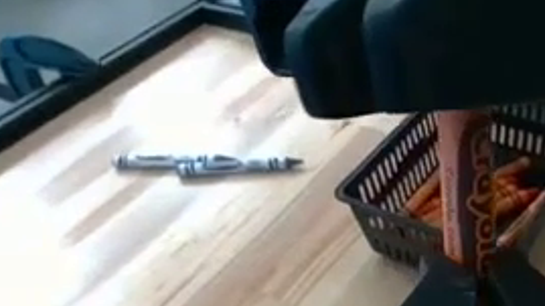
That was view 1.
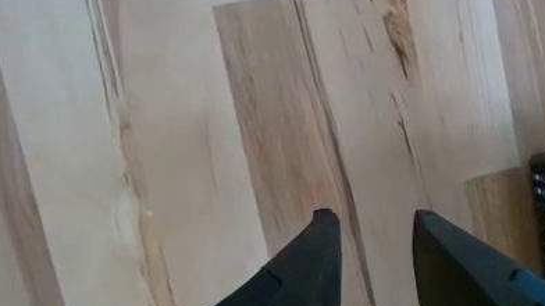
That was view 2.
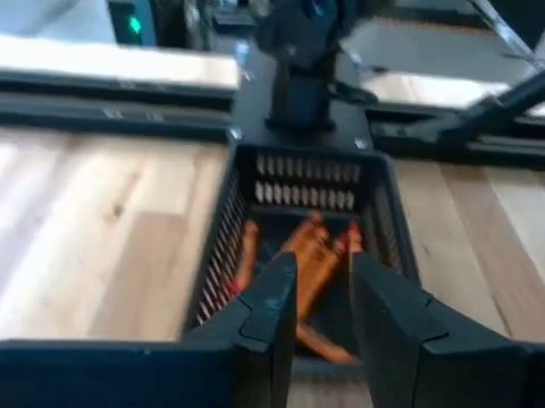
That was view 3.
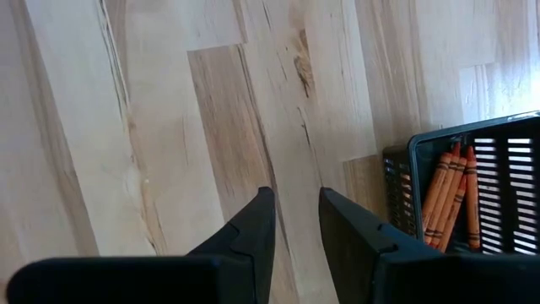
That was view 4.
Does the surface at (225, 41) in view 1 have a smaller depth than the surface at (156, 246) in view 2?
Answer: No
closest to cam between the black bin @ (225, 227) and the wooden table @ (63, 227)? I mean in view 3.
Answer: The black bin
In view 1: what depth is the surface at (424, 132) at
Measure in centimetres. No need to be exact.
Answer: Around 43cm
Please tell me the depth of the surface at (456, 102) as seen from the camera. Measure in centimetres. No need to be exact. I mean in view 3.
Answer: Around 43cm
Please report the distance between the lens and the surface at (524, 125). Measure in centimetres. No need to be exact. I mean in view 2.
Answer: Around 21cm
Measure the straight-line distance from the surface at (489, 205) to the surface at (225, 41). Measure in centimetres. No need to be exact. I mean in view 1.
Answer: Around 59cm
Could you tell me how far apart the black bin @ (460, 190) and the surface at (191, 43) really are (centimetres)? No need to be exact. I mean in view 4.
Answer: Around 25cm
